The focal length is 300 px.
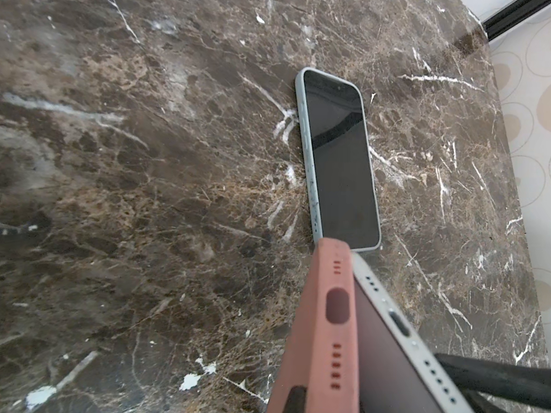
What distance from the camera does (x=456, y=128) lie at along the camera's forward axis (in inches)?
16.76

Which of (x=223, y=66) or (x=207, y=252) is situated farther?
(x=223, y=66)

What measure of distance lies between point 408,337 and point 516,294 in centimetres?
50.9

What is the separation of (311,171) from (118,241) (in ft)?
0.45

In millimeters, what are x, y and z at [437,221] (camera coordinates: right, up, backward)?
(199, -17, -346)

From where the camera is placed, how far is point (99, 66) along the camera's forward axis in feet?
0.62

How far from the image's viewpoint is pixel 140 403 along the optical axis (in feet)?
0.53

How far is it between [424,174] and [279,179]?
0.21 m

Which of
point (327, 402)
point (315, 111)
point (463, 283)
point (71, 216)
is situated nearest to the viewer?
point (327, 402)

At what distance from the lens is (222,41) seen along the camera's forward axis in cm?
23.8

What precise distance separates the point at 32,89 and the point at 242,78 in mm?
121

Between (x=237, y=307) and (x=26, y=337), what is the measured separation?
0.10 m

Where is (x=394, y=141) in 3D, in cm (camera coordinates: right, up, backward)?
(13.5, 6.9, -33.2)

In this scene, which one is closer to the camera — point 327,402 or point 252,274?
point 327,402

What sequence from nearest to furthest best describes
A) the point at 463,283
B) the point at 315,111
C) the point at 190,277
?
the point at 190,277
the point at 315,111
the point at 463,283

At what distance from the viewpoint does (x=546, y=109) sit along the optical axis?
54.8 centimetres

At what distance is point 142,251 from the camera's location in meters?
0.18

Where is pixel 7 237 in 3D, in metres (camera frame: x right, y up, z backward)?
(-0.117, -0.014, -0.154)

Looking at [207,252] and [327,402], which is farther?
[207,252]

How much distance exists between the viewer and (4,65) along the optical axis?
0.555 feet

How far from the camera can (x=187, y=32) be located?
22.5 cm

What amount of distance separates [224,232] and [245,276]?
30 mm

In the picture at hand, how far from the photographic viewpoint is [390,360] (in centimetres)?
7.3
